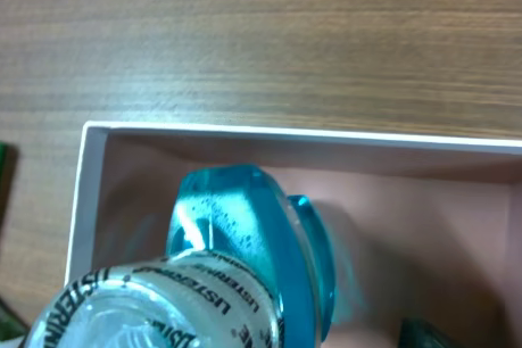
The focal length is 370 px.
Estimate the distance from the camera to the bottle. No need to be exact.

6 cm

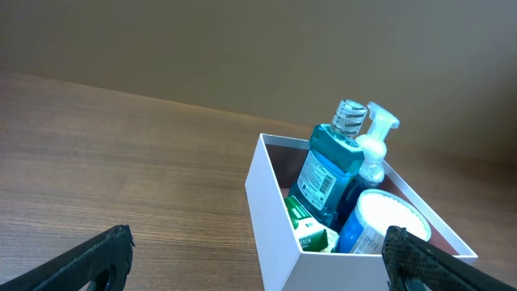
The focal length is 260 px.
Estimate the distance from the camera to the bottle at x=334, y=158. No need to be exact.

30 cm

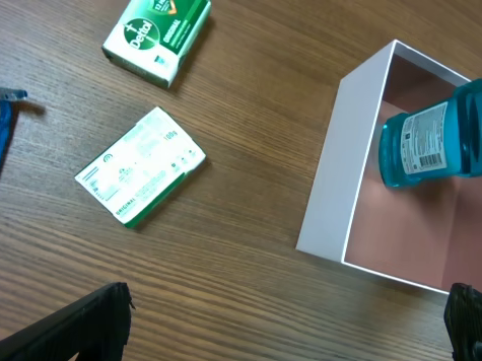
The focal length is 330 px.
Estimate the distance from the camera to the blue razor. No need to be exact.

24 cm

